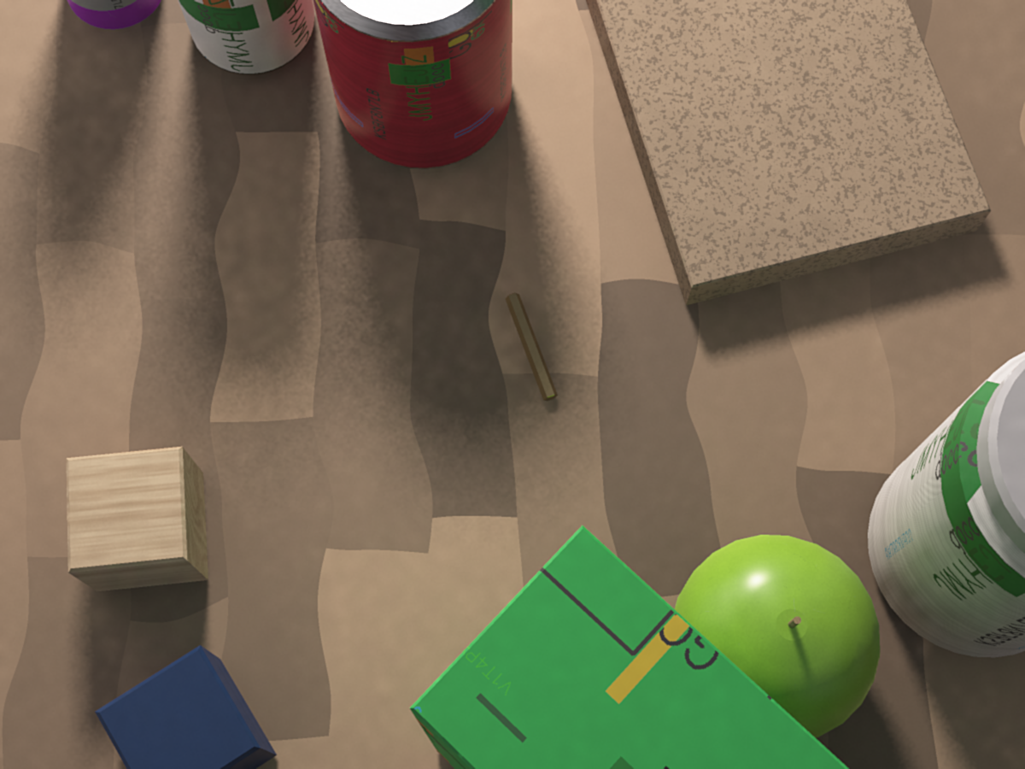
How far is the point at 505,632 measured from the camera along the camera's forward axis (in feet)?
1.294

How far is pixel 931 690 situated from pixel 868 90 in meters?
0.240

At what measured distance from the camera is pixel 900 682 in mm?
561

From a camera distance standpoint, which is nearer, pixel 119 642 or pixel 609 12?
pixel 119 642

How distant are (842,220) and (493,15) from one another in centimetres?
16.4

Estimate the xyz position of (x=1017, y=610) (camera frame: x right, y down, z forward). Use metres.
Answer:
(0.160, 0.072, 0.475)

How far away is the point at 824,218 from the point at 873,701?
0.187 metres

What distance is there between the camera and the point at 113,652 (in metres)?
0.562

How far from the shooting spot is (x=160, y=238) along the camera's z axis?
0.613m

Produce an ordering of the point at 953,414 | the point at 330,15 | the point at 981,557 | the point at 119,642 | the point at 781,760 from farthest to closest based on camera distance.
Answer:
1. the point at 119,642
2. the point at 330,15
3. the point at 953,414
4. the point at 981,557
5. the point at 781,760

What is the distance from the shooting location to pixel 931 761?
1.811 feet

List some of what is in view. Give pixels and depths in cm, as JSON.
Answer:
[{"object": "block", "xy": [186, 719], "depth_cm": 51.4}]

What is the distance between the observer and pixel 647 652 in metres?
0.393

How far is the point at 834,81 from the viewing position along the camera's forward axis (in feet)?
2.007

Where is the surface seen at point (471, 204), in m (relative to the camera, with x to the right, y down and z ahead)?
(-0.017, -0.074, 0.618)

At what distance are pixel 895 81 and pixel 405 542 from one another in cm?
27.3

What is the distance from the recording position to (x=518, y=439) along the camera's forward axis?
588 millimetres

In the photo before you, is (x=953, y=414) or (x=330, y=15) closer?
(x=953, y=414)
